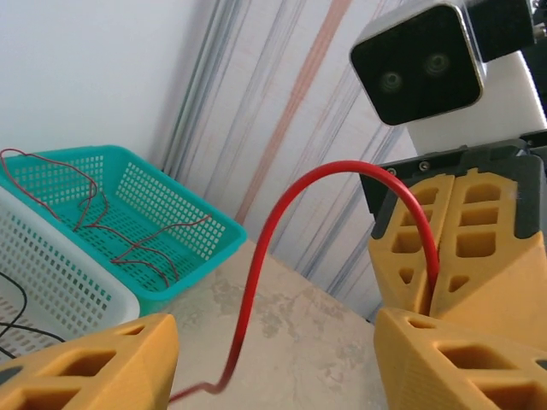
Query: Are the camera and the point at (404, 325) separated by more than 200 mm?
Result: No
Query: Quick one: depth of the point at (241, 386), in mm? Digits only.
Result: 472
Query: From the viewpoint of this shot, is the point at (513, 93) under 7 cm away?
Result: No
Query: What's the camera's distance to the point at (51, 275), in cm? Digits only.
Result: 42.1
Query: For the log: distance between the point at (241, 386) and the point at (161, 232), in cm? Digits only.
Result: 33.2
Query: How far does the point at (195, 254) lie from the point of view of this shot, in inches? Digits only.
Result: 25.6
